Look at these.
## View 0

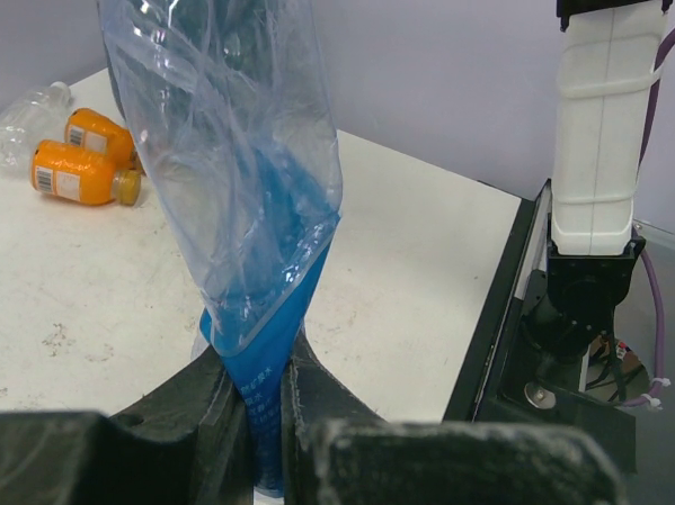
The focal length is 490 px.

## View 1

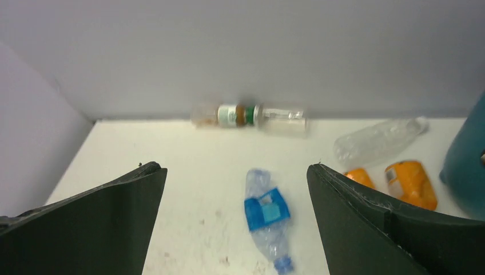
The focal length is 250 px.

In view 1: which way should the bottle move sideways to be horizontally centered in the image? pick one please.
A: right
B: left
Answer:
B
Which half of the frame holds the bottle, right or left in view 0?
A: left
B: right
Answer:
A
